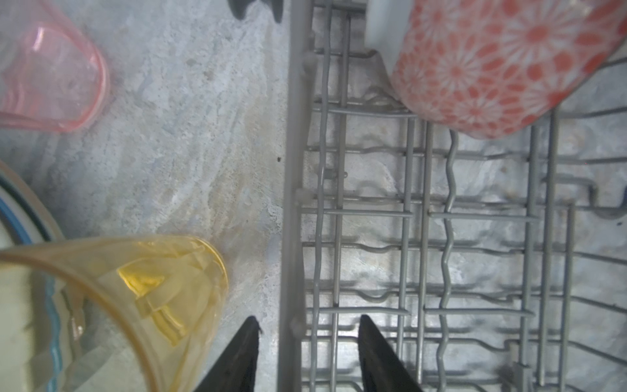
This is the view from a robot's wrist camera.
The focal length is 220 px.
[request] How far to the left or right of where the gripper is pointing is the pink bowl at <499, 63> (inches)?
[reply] right by 2.5
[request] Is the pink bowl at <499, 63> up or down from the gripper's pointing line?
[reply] up
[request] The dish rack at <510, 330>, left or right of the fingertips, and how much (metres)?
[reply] right by 0.141
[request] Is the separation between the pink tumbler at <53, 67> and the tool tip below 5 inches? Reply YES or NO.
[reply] NO
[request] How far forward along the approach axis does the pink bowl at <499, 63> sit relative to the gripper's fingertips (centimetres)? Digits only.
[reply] 1.9
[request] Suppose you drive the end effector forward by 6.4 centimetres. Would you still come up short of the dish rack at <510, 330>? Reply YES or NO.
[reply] NO
